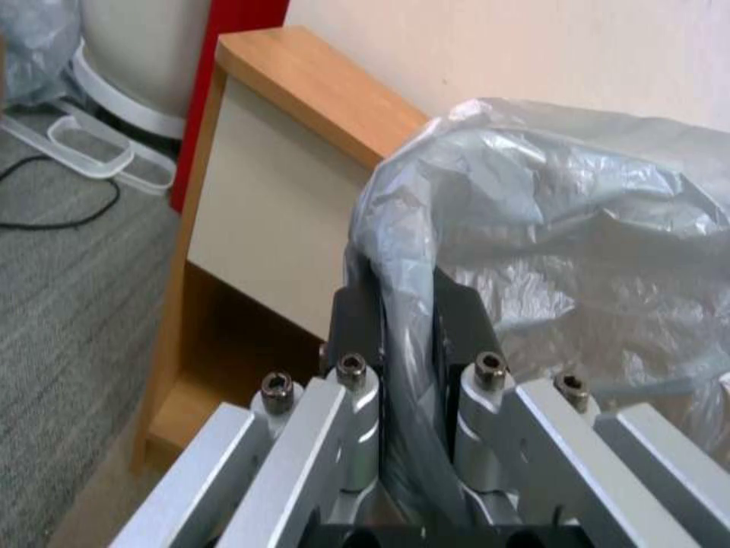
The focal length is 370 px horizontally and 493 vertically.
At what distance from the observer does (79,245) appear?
66.1cm

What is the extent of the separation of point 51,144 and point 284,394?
3.142ft

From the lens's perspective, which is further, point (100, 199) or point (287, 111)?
point (100, 199)

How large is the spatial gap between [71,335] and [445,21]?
0.681 metres

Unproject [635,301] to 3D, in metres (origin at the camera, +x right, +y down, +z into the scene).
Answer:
(0.117, 0.009, 0.156)

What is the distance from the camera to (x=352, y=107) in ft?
1.180

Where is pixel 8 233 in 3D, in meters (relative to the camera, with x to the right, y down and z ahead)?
(-0.590, -0.049, 0.606)

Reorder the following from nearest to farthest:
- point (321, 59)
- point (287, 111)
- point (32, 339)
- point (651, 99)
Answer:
point (287, 111) → point (321, 59) → point (32, 339) → point (651, 99)

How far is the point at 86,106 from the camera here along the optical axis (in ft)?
2.919

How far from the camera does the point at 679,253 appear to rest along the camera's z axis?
5.69 inches

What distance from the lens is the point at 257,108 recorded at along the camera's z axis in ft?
0.990

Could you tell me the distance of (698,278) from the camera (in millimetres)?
147

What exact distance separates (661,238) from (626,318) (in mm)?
29

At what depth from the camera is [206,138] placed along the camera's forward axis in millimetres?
315

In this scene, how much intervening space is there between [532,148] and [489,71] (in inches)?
21.13

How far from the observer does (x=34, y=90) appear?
0.777 metres

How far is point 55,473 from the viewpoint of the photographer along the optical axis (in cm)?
43.3

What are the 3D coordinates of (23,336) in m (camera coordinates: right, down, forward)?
(-0.481, 0.069, 0.515)

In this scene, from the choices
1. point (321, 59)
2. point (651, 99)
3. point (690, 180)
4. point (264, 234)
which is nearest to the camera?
point (690, 180)

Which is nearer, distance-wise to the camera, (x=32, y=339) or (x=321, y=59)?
(x=321, y=59)

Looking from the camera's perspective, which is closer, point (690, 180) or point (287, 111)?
point (690, 180)

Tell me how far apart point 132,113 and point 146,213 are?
223 mm

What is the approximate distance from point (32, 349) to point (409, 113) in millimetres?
588
